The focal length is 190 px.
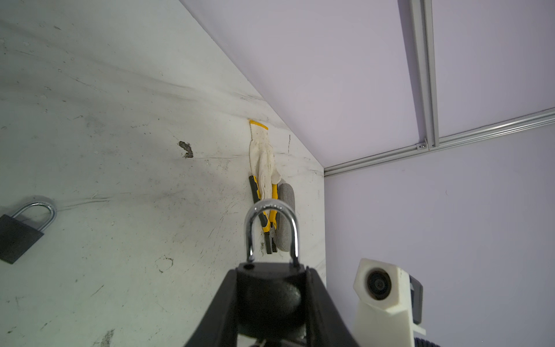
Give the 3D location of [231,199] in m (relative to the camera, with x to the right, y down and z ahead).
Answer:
(-0.083, 0.054, 0.397)

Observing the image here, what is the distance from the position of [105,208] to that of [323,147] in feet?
2.226

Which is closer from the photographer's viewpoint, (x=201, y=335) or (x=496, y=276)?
(x=201, y=335)

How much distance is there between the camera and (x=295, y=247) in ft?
0.314

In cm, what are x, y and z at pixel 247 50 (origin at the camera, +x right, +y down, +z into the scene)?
(-6.2, -28.1, 48.9)

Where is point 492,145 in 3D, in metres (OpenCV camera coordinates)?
(0.667, -0.071, 0.590)

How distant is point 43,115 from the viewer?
0.688 ft

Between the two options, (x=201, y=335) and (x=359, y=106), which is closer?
(x=201, y=335)

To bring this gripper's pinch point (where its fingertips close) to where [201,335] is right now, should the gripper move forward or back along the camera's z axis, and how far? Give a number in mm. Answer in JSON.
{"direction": "back", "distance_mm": 35}

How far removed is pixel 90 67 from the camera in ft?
0.829

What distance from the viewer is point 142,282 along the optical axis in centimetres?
24.9

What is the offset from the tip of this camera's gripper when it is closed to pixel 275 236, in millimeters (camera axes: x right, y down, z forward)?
(8, 93, 366)

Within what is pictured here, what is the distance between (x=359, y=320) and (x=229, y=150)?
1.129 ft

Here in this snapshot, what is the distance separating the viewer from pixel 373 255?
2.184 ft

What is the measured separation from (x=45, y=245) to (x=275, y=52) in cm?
50.8

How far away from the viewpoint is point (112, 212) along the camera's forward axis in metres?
0.239

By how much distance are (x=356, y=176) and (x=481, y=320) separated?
0.491m

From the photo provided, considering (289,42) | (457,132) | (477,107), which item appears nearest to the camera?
(289,42)

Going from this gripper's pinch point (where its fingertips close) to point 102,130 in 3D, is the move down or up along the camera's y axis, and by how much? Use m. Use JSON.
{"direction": "up", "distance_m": 0.099}

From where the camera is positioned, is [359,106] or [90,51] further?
[359,106]

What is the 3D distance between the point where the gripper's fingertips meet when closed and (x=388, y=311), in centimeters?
11.1

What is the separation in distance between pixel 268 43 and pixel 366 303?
505 mm

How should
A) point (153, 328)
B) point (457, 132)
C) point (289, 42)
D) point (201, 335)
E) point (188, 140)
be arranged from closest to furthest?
point (201, 335) < point (153, 328) < point (188, 140) < point (289, 42) < point (457, 132)

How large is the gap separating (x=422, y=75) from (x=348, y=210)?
47.8 centimetres

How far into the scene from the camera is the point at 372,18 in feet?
1.337

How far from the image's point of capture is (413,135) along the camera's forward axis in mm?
674

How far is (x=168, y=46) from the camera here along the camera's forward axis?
35.3cm
